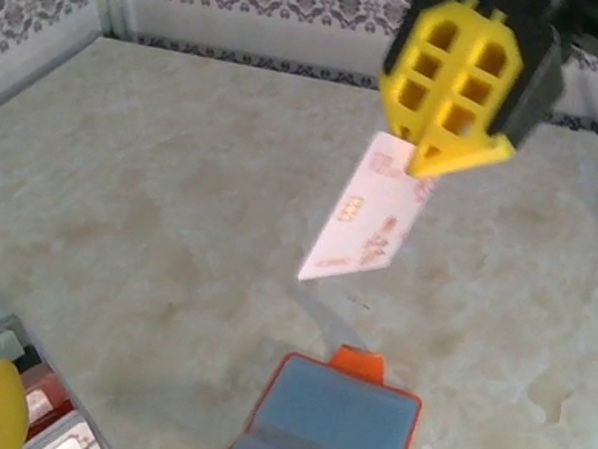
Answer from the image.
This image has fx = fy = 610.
Compared to point x=554, y=434, how much farther from the lens is point x=19, y=71? Reply in plain English.
Answer: Approximately 0.361m.
Compared to point x=166, y=442, how much farther from the lens is point x=389, y=309? Reply in plain English.
Answer: Approximately 0.076m.
Compared to point x=312, y=342, how much farther from the lens is point x=245, y=97? Reply in plain English.
Answer: Approximately 0.261m.
Give me the range from the camera to point x=302, y=319. Reply in plain English.
Answer: It's 0.477m away.
Calculate the distance from point x=166, y=442 to point x=19, y=71. Reply in plain English.
Answer: 0.561m or so.
